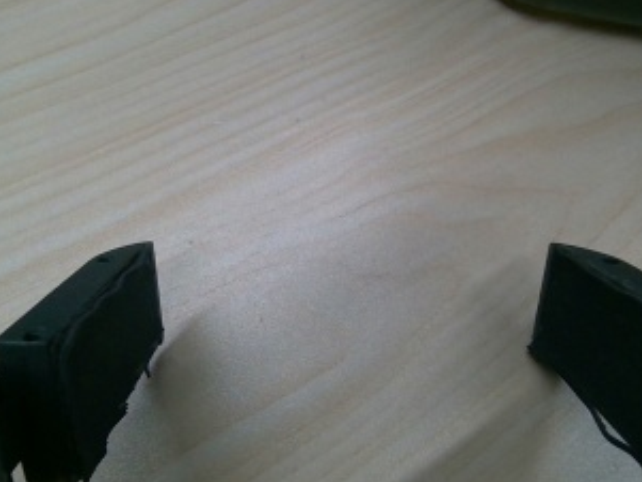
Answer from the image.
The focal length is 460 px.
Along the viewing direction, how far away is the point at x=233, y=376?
~0.099 meters
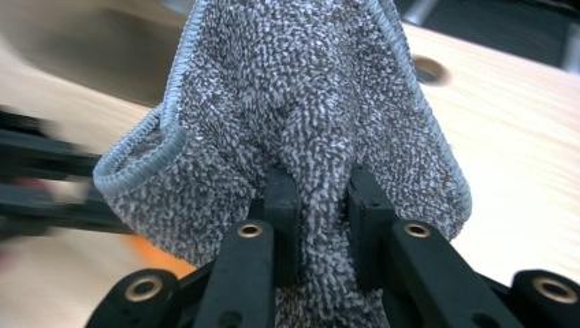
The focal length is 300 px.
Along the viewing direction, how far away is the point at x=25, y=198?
~0.126 meters
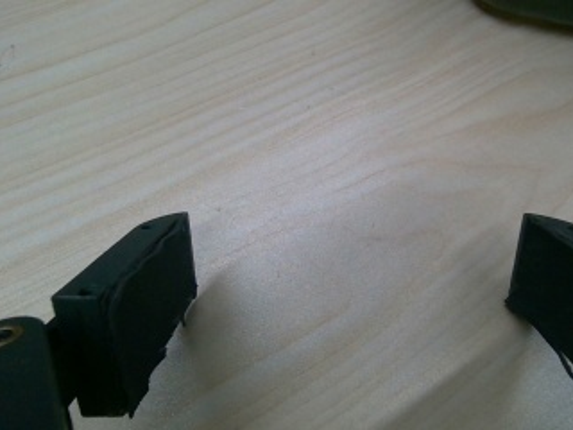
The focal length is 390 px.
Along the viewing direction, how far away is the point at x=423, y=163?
~0.117 meters
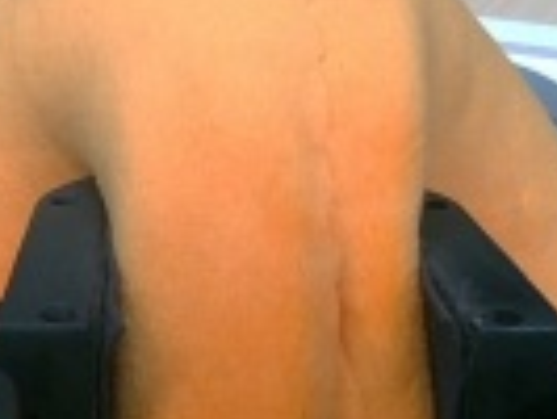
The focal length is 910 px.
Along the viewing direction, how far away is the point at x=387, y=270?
~0.091 meters
